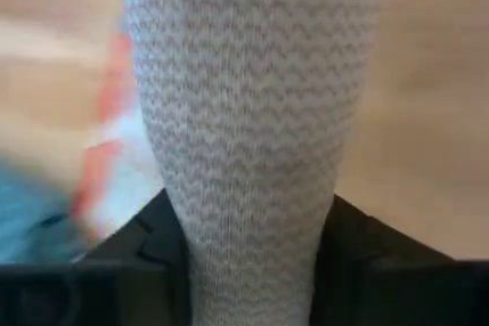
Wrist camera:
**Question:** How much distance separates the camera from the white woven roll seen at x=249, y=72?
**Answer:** 0.059 m

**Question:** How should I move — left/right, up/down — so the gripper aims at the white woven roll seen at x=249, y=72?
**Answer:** left: 0.005 m and up: 0.044 m

